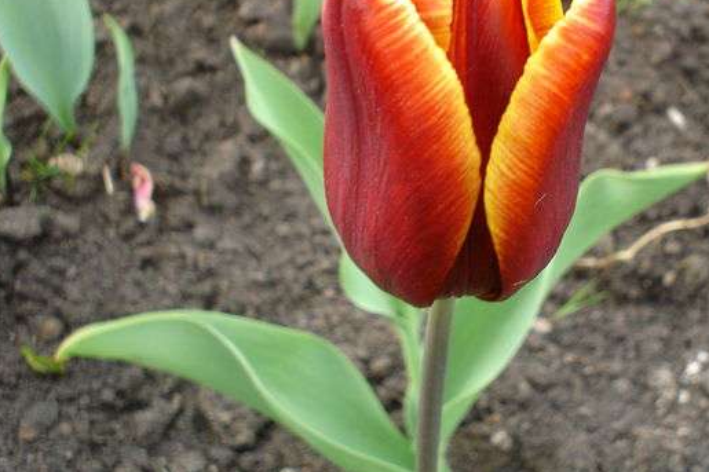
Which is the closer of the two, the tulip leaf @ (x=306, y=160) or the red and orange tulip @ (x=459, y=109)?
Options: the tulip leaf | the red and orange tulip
the red and orange tulip

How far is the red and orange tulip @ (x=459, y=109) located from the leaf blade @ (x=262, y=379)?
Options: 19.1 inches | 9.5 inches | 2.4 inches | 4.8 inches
4.8 inches

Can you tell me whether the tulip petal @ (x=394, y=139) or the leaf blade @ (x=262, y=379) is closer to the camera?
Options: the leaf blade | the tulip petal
the tulip petal

